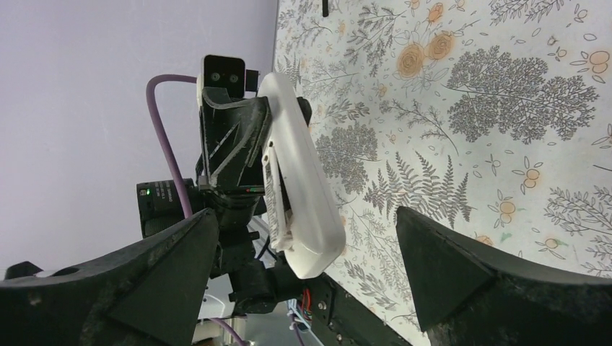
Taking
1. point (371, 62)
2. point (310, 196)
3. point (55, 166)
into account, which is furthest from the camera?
point (55, 166)

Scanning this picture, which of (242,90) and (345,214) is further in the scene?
(345,214)

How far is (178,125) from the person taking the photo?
0.697m

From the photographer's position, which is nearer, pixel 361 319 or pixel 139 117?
pixel 361 319

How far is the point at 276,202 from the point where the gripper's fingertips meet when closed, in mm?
30

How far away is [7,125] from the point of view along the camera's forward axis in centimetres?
55.3

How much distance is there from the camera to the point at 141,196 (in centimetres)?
28.6

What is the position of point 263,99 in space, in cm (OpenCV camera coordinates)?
(-2.7, -4.6, 18.4)

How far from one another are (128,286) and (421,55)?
0.370 metres

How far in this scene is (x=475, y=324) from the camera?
0.259 ft

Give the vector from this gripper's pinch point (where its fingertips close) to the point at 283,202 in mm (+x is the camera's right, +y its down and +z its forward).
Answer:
(-13, -4, 24)

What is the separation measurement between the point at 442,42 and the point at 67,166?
69.2 cm

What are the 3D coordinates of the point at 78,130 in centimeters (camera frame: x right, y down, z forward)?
(-45.2, -9.1, 60.5)

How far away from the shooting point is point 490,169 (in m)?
0.294

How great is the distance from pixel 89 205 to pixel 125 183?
0.080 meters

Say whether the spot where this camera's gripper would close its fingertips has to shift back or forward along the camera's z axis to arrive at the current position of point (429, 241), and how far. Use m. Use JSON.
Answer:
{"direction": "back", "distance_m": 0.040}

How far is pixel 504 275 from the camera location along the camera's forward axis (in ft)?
0.224

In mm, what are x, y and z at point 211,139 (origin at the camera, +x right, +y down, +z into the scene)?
(-78, -30, 249)

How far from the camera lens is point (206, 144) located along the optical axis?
0.245 m

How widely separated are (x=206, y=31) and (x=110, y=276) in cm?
71.7

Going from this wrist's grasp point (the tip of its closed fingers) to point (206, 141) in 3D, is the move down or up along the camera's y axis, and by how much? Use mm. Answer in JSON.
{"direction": "up", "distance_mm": 46}

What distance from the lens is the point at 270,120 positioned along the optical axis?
0.192m

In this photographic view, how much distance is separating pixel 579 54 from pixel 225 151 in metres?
0.279

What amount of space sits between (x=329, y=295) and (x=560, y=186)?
357mm

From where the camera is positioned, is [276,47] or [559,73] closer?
[559,73]

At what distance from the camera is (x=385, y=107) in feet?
1.332

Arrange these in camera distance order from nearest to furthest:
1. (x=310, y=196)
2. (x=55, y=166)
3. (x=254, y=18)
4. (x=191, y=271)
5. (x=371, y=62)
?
(x=191, y=271), (x=310, y=196), (x=371, y=62), (x=55, y=166), (x=254, y=18)
